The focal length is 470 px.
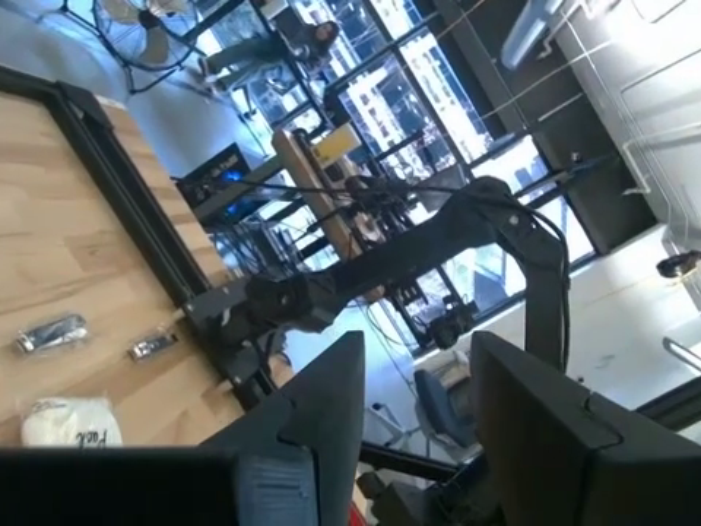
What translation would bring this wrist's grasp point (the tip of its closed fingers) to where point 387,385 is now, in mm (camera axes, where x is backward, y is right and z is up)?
(-3761, 294, -982)

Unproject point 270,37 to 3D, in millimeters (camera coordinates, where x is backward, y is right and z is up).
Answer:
(-3915, -642, 1841)

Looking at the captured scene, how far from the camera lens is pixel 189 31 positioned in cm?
363.9

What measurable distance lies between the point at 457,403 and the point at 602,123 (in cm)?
279.2

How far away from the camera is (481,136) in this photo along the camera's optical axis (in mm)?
4077

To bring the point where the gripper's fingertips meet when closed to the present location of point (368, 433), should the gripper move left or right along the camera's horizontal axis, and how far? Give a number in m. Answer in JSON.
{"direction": "right", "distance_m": 0.111}

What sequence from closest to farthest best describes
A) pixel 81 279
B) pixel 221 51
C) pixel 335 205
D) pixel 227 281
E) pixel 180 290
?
1. pixel 81 279
2. pixel 180 290
3. pixel 227 281
4. pixel 335 205
5. pixel 221 51

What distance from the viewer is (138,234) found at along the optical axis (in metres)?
0.612

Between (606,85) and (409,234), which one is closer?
(409,234)

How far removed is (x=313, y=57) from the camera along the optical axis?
4024 mm

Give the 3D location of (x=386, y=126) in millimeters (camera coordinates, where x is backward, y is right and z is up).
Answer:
(-4063, 314, 1172)

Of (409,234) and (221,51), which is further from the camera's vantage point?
(221,51)

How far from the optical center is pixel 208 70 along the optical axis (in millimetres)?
3932

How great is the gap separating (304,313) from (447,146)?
148.98 inches

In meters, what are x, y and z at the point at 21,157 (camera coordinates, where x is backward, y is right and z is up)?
(-0.517, -0.344, 0.111)

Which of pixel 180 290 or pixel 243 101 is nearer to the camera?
pixel 180 290

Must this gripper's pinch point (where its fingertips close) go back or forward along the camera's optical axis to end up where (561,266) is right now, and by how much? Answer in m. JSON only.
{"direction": "forward", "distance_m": 0.359}

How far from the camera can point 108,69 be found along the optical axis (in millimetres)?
2902

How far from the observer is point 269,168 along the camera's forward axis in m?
1.942

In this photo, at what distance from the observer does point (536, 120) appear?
405.3 centimetres

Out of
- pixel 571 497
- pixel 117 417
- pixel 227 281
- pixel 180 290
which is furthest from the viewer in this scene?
pixel 227 281

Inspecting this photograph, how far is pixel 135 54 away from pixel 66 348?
309.2 centimetres

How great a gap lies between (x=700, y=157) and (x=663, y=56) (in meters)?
0.812

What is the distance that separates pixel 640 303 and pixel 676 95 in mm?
1798

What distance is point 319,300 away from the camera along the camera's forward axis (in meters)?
0.573

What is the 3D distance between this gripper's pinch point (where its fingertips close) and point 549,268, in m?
0.409

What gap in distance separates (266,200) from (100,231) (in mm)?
2182
